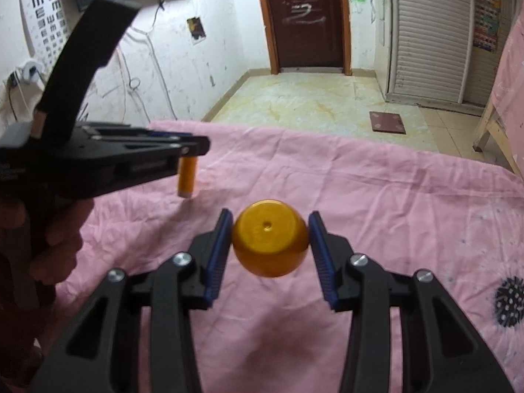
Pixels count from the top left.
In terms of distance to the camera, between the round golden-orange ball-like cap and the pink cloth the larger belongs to the pink cloth.
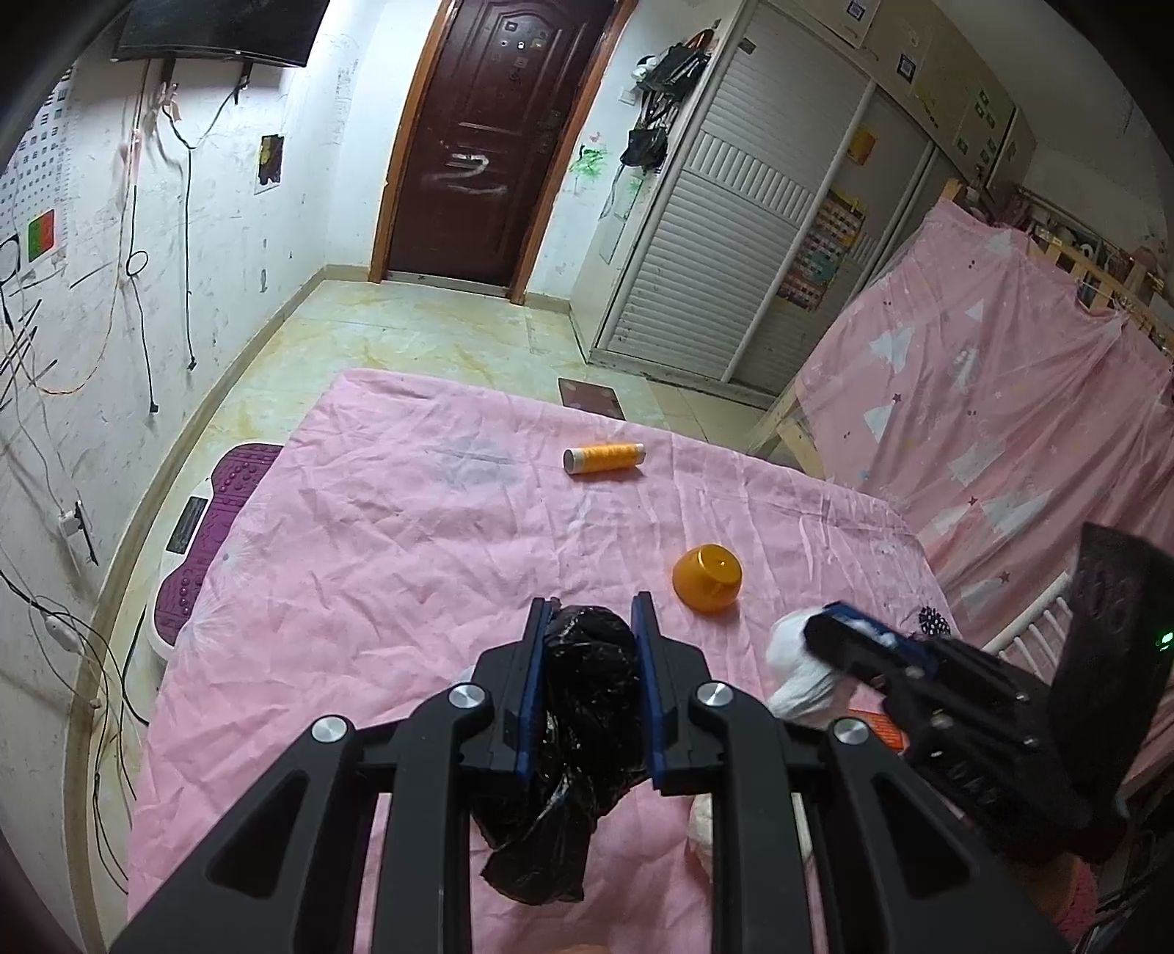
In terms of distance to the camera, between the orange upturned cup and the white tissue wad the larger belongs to the orange upturned cup.
